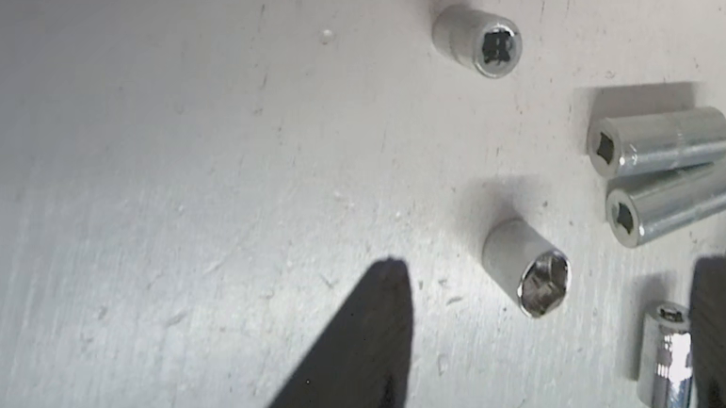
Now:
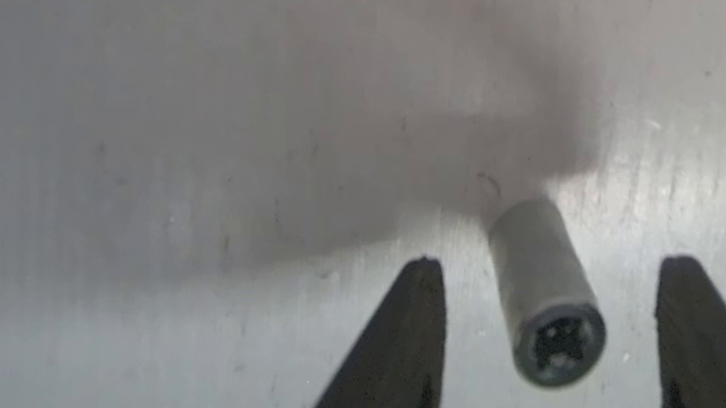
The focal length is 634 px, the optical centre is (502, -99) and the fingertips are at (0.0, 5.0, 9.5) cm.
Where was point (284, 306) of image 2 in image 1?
[298, 63]
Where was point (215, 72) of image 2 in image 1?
out of view
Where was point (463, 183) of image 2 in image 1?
out of view
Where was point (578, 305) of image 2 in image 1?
[508, 26]
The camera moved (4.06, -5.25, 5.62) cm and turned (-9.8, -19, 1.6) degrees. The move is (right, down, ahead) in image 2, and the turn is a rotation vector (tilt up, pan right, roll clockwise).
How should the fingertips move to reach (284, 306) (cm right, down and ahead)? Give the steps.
In image 1: (298, 63)
Lens distortion: small
Without the rotation = (298, 63) rotated by (9.8, 19, -1.6) degrees = (521, -52)
Parallax in y = -52 - 306 = -358 px
Pixels from centre = -52 - (-99) = 47 px
Depth = (focal length × move down - pixels from centre × move ahead) / parallax = (634 × (-5.25) - 47 × 5.62) / (-358) = (-3328.5 - 264.14) / (-358) = -3592.64 / (-358) = 10.0 cm
Right of the camera ≈ -3.5 cm
Down from the camera ≈ 6.0 cm
From the fingertips = (right, down, depth) - fingertips = (-3.5, 6.0, 10.0) - (0.0, 5.0, 9.5) = (-3.5, 1.0, 0.5) cm
Would closing now pinch that exact spot? maybe
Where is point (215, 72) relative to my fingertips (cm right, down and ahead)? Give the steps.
In image 1: out of view, so can't triangulate
Depth by eye ≈ 9.7 cm
Right of the camera ≈ -4.4 cm
Down from the camera ≈ 2.4 cm
From the fingertips = (right, down, depth) - fingertips = (-4.4, 2.4, 9.7) - (0.0, 5.0, 9.5) = (-4.4, -2.6, 0.2) cm
Would closing now pinch that exact spot? no
